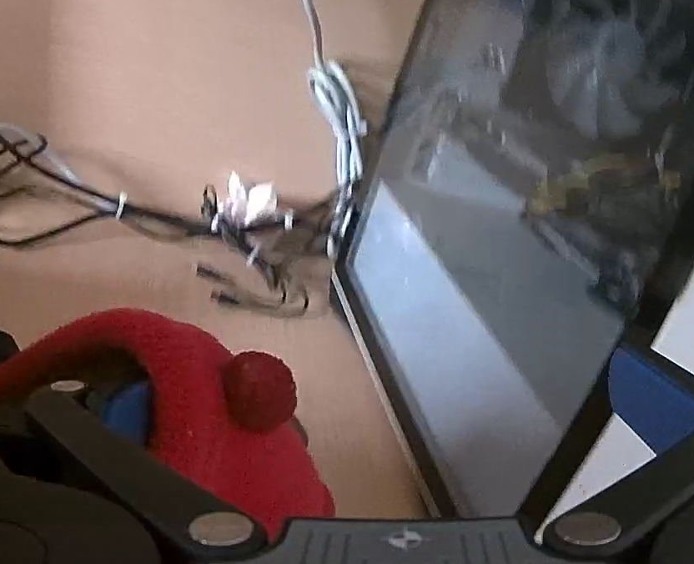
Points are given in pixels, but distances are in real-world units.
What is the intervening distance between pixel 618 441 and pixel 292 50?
41.5 centimetres

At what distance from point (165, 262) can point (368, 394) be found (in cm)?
20.3

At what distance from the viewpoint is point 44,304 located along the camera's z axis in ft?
1.381

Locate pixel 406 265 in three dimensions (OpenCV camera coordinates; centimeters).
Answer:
(3.7, -1.0, 40.0)

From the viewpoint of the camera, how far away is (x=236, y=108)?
1.711 feet

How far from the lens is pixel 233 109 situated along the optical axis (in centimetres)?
52.1

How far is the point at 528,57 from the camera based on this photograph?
29.6cm

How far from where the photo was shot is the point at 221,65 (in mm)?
502

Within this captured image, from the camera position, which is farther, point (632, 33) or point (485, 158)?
point (485, 158)

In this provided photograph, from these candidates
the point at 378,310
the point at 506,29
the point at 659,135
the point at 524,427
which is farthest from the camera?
the point at 378,310

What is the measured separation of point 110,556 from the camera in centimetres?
5.7

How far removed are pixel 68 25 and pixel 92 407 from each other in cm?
47.7

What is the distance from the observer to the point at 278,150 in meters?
0.544

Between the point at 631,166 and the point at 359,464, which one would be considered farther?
the point at 359,464

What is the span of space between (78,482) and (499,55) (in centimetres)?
31.2

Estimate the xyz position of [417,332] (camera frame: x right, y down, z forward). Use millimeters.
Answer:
(40, 29, 367)

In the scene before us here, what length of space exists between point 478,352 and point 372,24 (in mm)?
325

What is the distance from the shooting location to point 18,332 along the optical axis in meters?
0.386

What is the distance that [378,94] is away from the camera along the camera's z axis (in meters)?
0.530

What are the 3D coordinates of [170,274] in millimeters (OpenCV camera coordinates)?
(-144, -4, 506)

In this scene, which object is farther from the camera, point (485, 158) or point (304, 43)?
point (304, 43)

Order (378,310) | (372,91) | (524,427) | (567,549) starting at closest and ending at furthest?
1. (567,549)
2. (524,427)
3. (378,310)
4. (372,91)

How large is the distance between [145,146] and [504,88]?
33.3 cm
